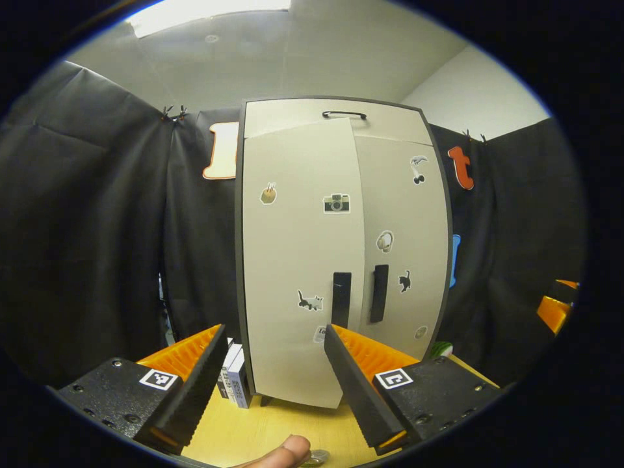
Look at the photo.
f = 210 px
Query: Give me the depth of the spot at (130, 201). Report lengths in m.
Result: The camera is 0.474 m from the spot at (130, 201).
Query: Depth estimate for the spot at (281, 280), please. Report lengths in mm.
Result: Looks like 399 mm.
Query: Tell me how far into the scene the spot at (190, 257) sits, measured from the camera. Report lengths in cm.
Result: Estimated at 72.3 cm.
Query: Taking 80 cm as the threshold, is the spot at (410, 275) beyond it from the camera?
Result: Nope
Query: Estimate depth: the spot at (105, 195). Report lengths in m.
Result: 0.361 m.
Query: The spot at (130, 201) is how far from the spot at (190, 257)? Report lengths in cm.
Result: Estimated: 35.5 cm.
